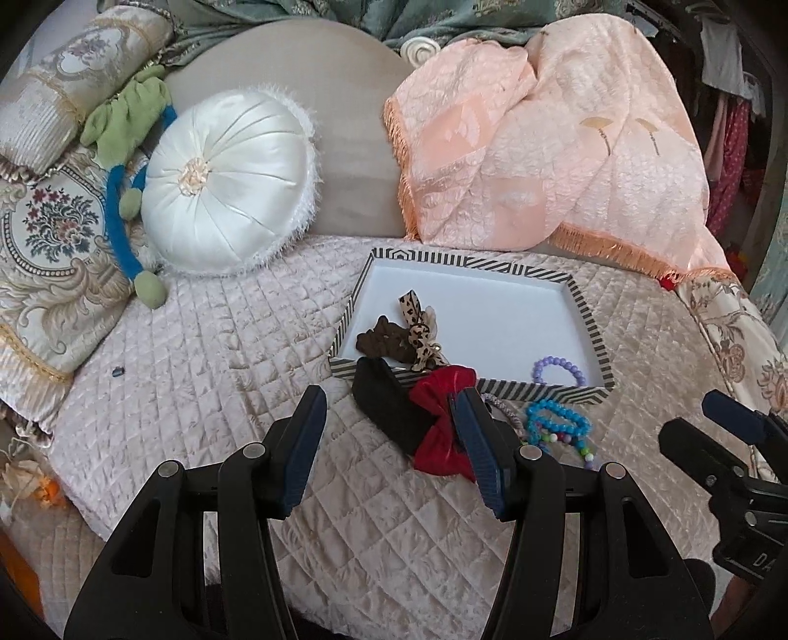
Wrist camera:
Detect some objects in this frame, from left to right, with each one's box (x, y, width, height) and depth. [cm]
round white pillow: [141, 89, 176, 186], 41.2 cm
brown scrunchie: [356, 316, 60, 48], 34.7 cm
blue bead bracelet: [525, 400, 69, 69], 27.4 cm
blue bead bracelet: [532, 356, 55, 30], 32.1 cm

